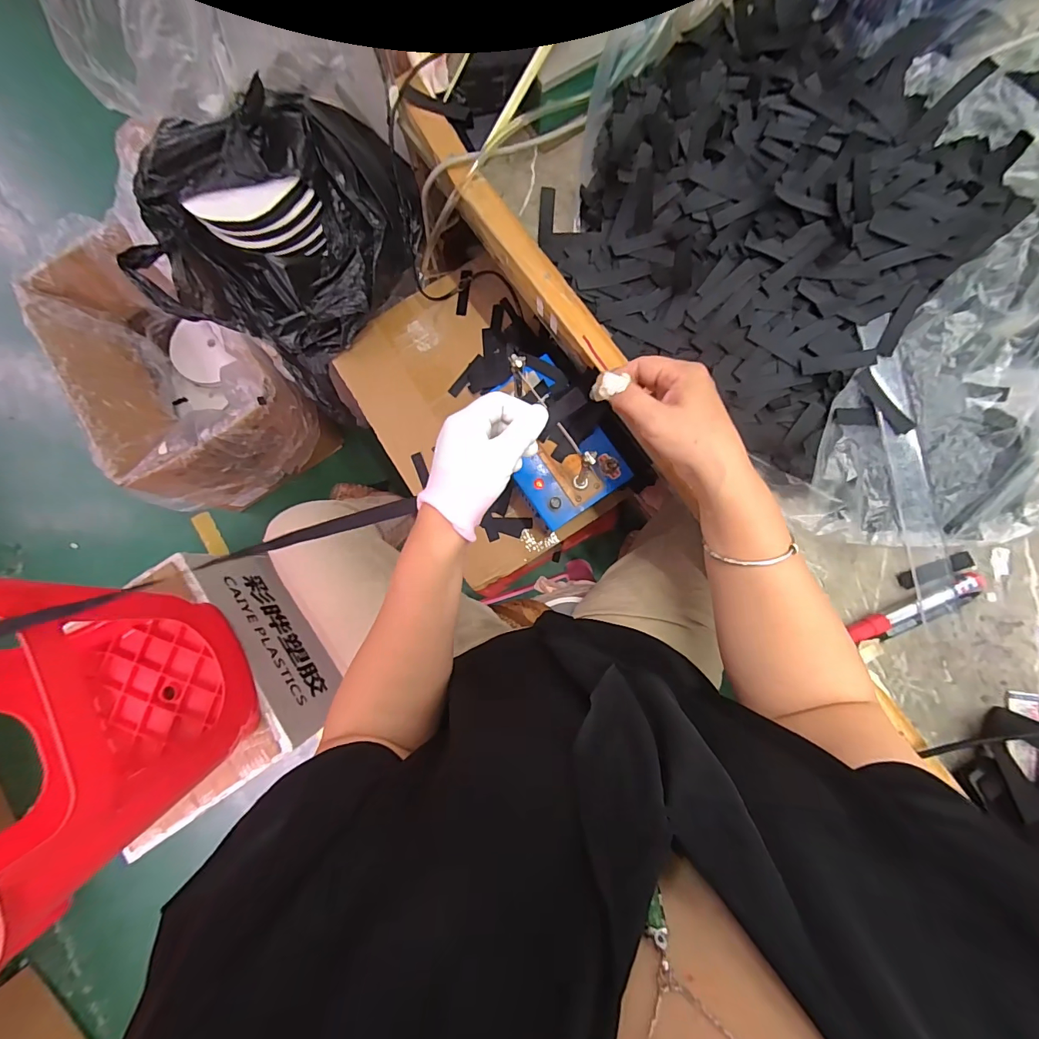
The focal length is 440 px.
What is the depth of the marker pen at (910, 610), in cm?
40.1
